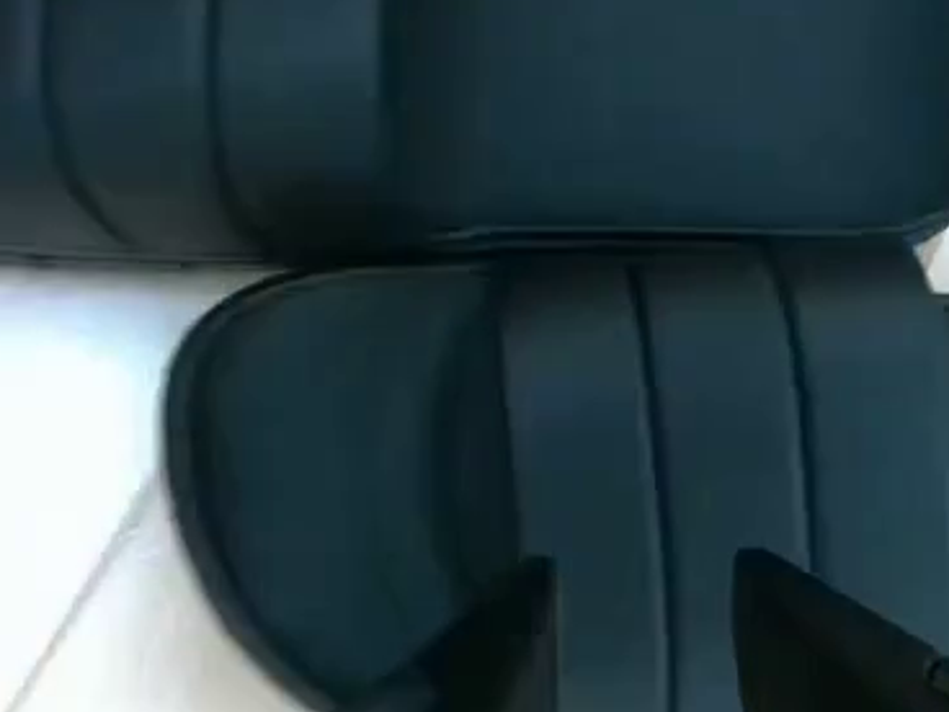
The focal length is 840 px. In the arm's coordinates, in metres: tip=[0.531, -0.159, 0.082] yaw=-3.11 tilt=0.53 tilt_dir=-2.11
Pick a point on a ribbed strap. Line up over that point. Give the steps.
Ribbed strap: at (651, 491)
Where the gripper would land: (582, 576)
Gap right in the picture ≈ 0.010 m
Gap up in the picture ≈ 0.014 m
Picture right, in the arm's axes = (cos(yaw), sin(yaw)) = (cos(-3.11), sin(-3.11)) = (-1.000, -0.032)
Picture up, in the arm's axes = (-sin(yaw), cos(yaw)) = (0.032, -1.000)
Move = gap right * picture right + gap up * picture up = 0.010 * (-1.000, -0.032) + 0.014 * (0.032, -1.000) = (-0.010, -0.014) m
New position = tip + move = (0.531, -0.159) + (-0.010, -0.014) = (0.521, -0.173) m
Length of the move = sqrt((-0.010)^2 + (-0.014)^2) = 0.017 m
Lined up before the move (within 0.02 m)? 0.017 < 0.02, so yes
